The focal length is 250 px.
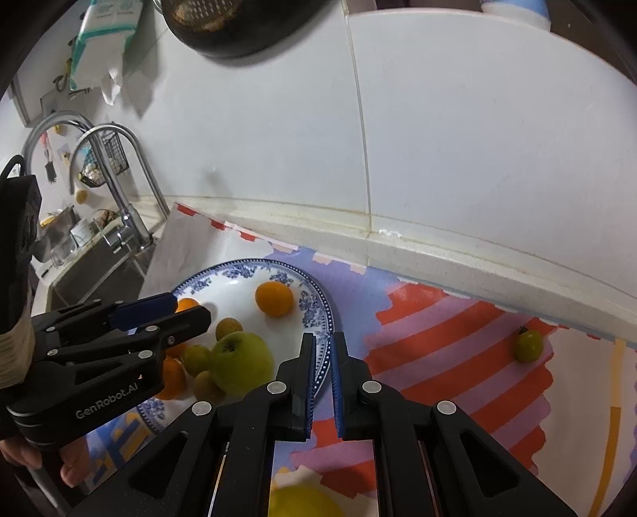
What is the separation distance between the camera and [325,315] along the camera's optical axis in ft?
0.680

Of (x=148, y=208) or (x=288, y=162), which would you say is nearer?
(x=288, y=162)

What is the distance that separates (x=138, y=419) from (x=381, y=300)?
0.265m

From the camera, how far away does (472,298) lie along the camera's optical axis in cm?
19.1

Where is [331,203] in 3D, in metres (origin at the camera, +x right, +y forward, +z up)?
(0.010, 0.241, 0.071)

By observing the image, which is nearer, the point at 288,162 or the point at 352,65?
the point at 352,65

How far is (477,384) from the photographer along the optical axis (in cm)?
14.5

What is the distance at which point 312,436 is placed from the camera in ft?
0.472

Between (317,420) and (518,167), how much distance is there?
0.231 meters

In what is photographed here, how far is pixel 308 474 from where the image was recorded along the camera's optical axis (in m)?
0.123

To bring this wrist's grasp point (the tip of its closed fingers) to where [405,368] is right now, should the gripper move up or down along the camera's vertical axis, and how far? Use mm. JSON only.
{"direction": "down", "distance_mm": 36}

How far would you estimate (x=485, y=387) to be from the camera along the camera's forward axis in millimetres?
142

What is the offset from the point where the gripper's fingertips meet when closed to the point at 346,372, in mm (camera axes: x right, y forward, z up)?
(8, -47, 1)

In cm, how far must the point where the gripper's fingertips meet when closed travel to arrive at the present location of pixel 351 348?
7.2

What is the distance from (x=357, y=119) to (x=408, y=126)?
0.137 feet

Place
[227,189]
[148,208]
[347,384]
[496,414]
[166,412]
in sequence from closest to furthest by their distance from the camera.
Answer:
[347,384] < [496,414] < [166,412] < [227,189] < [148,208]

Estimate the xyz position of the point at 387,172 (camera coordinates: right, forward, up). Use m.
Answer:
(0.055, 0.185, 0.084)

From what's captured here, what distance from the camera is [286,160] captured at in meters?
0.231

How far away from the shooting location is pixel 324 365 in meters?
0.172

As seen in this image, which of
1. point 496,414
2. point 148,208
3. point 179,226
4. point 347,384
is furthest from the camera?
point 148,208

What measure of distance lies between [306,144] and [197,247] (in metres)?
0.188

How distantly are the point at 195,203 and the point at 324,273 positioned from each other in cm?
28.6

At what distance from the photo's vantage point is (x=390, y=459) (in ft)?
0.140

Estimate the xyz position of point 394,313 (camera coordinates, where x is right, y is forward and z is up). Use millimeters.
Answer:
(64, 209, -35)

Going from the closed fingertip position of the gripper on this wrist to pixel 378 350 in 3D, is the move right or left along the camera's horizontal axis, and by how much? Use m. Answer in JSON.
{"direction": "right", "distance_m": 0.044}

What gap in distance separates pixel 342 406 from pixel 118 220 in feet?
3.291
